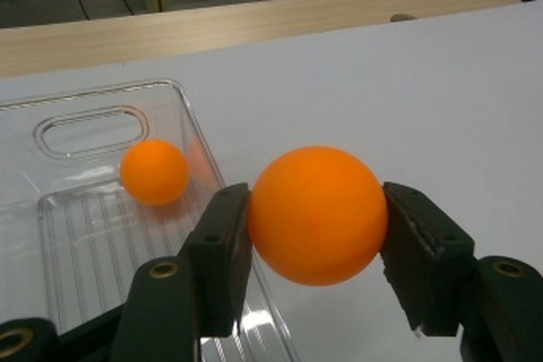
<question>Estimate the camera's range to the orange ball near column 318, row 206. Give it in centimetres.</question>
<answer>7.3</answer>
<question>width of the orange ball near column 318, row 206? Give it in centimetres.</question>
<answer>3.5</answer>
